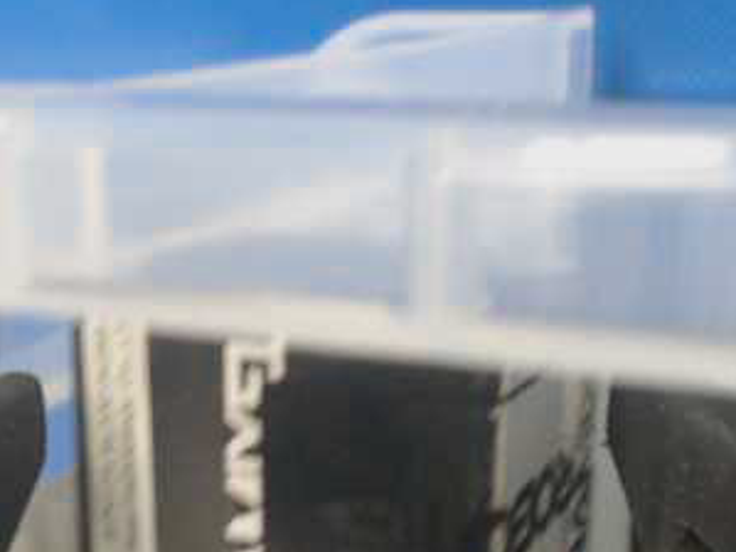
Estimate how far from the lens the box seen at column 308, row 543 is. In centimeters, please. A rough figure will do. 16 centimetres
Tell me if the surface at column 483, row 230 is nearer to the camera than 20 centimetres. yes
